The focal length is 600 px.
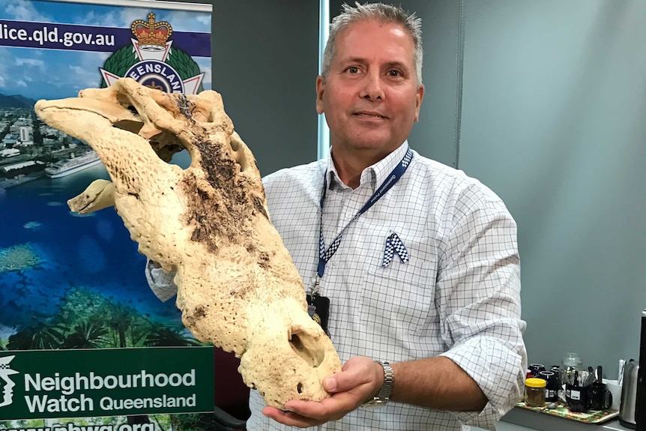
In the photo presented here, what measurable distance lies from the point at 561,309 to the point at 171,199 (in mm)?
2786

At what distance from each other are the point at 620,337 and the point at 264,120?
2.57 meters

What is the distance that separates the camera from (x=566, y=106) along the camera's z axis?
3357 millimetres

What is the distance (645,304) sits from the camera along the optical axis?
10.1ft

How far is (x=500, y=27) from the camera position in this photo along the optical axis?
11.8 feet

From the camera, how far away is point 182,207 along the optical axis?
48.9 inches

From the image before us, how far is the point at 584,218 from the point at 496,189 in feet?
1.84

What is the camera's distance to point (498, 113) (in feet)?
11.9

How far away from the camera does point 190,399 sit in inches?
99.5

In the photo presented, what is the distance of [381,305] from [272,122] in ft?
9.21

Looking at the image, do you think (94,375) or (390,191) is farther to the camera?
(94,375)

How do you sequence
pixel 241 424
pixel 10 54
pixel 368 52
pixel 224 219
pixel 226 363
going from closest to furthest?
pixel 224 219
pixel 368 52
pixel 10 54
pixel 241 424
pixel 226 363

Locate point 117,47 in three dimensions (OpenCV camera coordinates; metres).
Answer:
(-0.83, -0.67, 2.41)

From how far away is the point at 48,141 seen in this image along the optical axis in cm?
241

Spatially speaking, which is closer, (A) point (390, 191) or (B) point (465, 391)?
(B) point (465, 391)

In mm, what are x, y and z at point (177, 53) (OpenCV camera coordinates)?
(-597, -666, 2471)

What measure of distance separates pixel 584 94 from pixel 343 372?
9.00 feet

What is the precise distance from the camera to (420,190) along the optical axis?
1714 millimetres

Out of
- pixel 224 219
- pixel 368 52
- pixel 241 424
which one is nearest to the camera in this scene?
pixel 224 219

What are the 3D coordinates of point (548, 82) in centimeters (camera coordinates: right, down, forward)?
(129, -76, 343)

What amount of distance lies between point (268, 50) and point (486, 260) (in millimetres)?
2994

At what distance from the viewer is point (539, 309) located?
3500mm

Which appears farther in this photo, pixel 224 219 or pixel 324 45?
pixel 324 45
